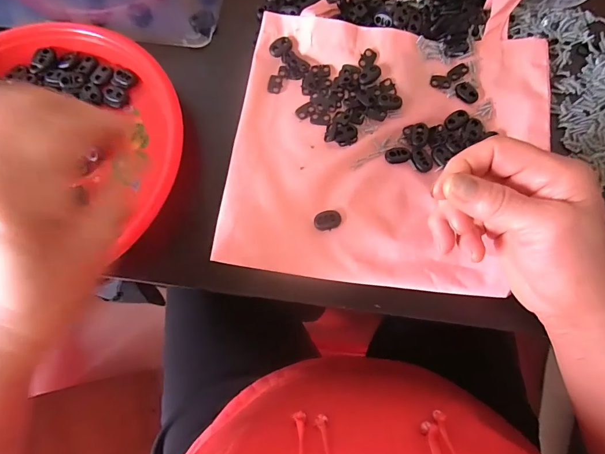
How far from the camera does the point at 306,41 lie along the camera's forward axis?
35.8 cm

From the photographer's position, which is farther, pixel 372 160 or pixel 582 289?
pixel 372 160

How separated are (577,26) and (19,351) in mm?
508

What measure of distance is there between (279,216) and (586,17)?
0.359 m

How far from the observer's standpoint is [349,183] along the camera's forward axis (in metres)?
0.325

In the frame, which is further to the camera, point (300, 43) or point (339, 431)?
point (300, 43)

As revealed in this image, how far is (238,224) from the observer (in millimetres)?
321

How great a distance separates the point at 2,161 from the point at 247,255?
167 mm

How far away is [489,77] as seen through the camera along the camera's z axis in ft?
1.116

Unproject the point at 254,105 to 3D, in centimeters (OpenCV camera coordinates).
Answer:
(-4.3, -11.1, 35.2)

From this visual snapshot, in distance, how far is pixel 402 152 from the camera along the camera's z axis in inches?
12.76

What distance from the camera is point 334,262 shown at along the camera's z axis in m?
0.309

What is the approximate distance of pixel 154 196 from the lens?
31.2 centimetres

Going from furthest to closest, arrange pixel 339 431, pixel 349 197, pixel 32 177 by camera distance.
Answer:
pixel 349 197, pixel 339 431, pixel 32 177

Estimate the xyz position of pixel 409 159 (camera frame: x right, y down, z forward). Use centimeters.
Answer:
(9.3, -5.8, 32.5)

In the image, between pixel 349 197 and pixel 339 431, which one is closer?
pixel 339 431

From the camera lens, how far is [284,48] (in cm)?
36.1

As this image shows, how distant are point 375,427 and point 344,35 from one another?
1.092 feet

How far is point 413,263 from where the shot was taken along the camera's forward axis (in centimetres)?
30.1

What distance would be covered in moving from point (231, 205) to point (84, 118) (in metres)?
0.130

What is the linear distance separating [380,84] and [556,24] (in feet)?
0.608

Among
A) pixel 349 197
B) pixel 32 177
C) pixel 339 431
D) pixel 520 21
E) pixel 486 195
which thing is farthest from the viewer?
pixel 520 21

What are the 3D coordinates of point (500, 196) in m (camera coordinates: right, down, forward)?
(0.114, -0.017, 0.213)
